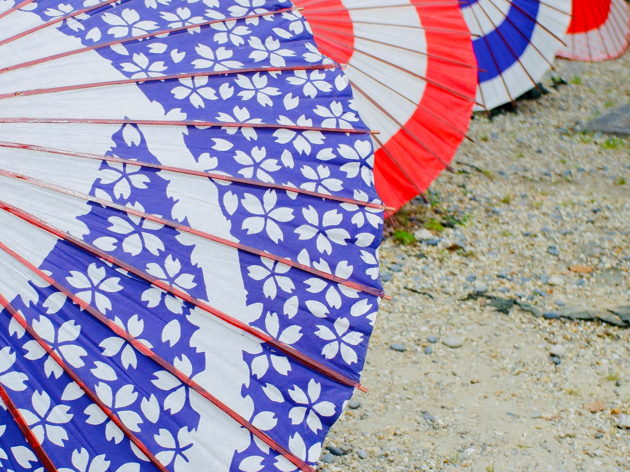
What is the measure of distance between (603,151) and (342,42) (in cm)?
287

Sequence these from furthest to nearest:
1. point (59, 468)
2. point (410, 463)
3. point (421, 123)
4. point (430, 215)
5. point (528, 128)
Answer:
1. point (528, 128)
2. point (430, 215)
3. point (421, 123)
4. point (410, 463)
5. point (59, 468)

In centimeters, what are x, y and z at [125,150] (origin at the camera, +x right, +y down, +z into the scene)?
(-35, -16, 154)

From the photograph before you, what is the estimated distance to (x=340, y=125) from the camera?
1.80 meters

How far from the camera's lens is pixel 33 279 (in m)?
1.36

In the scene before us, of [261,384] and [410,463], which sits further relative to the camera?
[410,463]

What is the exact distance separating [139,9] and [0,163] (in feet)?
1.73

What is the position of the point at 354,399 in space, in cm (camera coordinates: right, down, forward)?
(14, 58, 309)

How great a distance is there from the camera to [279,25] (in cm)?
191

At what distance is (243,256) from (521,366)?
2.03 metres

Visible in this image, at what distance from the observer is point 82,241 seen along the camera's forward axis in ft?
4.64

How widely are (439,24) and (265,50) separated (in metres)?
1.88

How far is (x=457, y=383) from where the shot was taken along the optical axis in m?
3.18

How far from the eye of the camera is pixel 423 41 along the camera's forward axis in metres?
3.48

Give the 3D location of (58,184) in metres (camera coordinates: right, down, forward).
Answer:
(-0.45, -0.09, 1.46)

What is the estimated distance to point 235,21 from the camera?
186 centimetres

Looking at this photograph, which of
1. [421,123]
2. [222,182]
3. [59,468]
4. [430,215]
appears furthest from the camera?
[430,215]

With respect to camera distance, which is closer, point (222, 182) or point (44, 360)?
point (44, 360)

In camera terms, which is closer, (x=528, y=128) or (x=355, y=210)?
(x=355, y=210)

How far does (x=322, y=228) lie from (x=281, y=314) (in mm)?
216

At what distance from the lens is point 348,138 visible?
70.7 inches

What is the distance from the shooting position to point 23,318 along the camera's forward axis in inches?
52.2

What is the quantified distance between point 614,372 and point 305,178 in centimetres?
203
